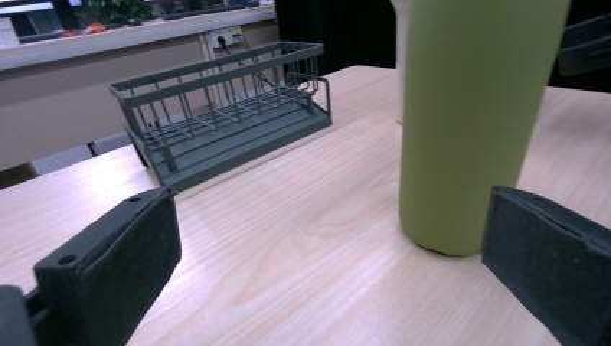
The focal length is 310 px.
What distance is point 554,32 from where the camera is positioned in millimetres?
136

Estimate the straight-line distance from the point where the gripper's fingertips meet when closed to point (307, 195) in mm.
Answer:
178

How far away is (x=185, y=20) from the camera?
5.019ft

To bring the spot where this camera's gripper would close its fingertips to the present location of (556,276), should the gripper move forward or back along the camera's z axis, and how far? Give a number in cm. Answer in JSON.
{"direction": "back", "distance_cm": 4.7}

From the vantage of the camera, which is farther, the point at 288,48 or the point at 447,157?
the point at 288,48

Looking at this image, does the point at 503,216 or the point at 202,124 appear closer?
the point at 503,216

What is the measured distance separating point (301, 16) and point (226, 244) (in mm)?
1508

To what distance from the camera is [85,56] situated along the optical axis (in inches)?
50.24

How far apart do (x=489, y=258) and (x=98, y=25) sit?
69.11 inches

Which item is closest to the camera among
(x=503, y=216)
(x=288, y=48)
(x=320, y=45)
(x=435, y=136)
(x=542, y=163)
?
(x=503, y=216)

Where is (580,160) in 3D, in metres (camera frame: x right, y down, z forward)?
(0.253, -0.012, 0.286)

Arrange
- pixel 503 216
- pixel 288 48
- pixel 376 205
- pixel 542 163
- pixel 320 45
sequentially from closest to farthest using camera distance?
1. pixel 503 216
2. pixel 376 205
3. pixel 542 163
4. pixel 320 45
5. pixel 288 48

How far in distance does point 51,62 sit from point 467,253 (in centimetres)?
157.4

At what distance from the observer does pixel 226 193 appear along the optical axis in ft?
1.021

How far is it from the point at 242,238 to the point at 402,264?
12.3 cm

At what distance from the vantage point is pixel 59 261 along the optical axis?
5.5 cm

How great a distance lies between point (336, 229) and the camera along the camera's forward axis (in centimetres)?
24.6

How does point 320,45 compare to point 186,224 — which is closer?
point 186,224

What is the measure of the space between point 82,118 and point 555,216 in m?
1.667

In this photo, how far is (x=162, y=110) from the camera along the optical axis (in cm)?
157.1

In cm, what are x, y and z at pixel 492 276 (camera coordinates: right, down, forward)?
(11.5, 6.3, 19.1)

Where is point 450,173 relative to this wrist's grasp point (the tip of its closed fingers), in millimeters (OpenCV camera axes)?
(72, -7, 62)

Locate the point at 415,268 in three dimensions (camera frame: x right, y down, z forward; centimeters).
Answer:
(7.2, 6.2, 20.3)

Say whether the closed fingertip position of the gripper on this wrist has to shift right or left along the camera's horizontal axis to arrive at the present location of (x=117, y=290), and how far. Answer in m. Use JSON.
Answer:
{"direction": "left", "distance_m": 0.048}

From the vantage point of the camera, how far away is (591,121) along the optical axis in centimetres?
34.8

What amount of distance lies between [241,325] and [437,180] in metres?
0.143

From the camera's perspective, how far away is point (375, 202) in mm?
270
